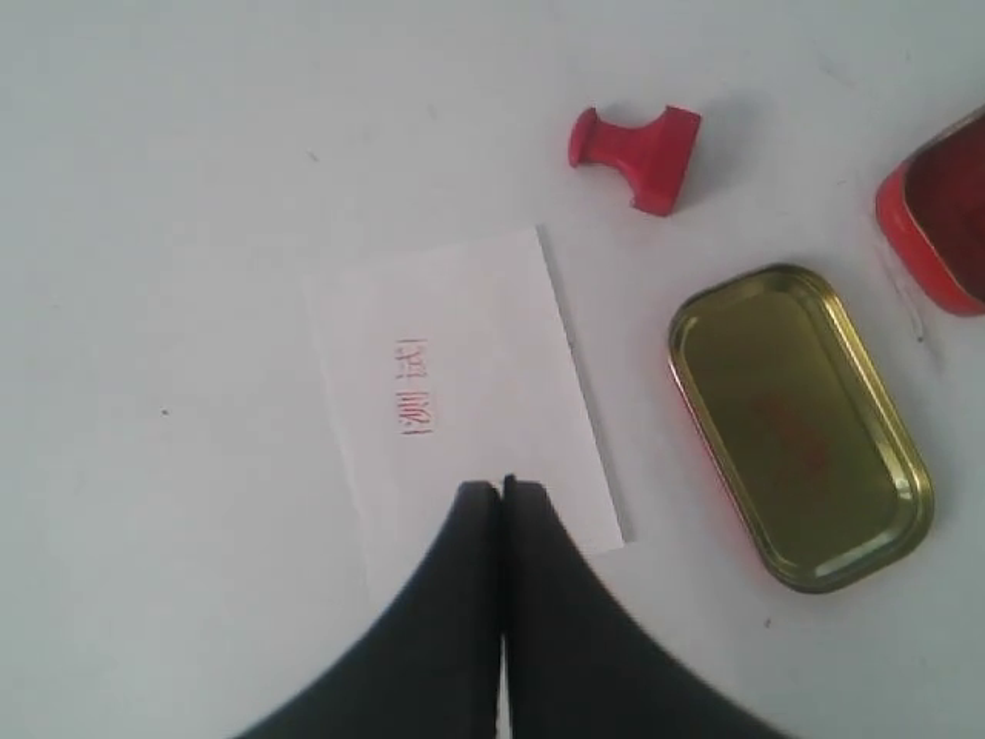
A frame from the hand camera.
[request] What's the overall length of the gold tin lid?
(A) 0.256 meters
(B) 0.137 meters
(C) 0.039 meters
(D) 0.073 meters
[reply] B
[request] distance the white paper at pixel [453, 381] and the gold tin lid at pixel [822, 470]
(A) 0.107 meters
(B) 0.167 meters
[reply] B
[request] width check, the gold tin lid vs 0.03 meters: is it wider
(A) No
(B) Yes
[reply] B
